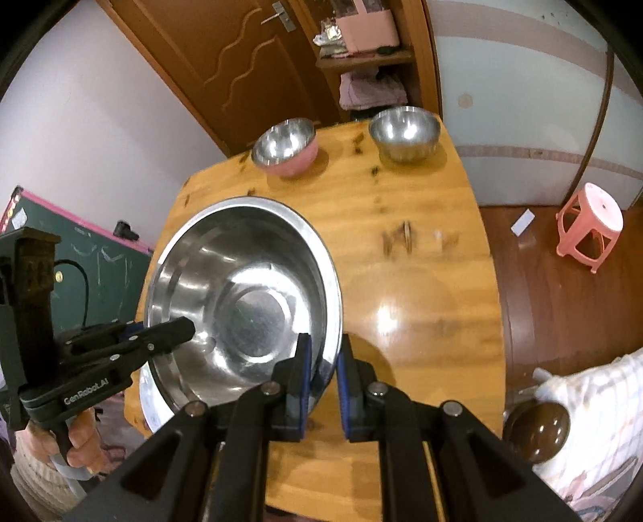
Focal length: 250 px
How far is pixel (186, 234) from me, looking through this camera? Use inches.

6.0 inches.

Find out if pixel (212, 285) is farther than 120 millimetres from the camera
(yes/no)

Yes.

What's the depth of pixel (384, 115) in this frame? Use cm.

32.6 centimetres.

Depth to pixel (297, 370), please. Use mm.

90 millimetres.

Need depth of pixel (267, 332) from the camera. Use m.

0.165 metres.

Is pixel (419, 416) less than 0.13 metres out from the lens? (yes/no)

Yes.

